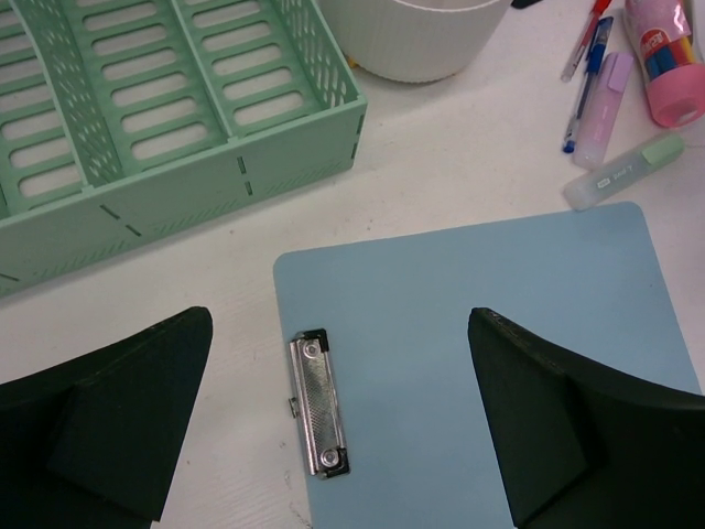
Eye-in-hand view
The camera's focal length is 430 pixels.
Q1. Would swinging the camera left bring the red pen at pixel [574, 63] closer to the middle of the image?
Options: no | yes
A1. no

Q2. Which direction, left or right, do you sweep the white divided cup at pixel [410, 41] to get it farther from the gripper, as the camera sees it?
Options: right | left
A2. right

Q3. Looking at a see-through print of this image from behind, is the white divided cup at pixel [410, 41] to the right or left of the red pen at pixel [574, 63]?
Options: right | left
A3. right

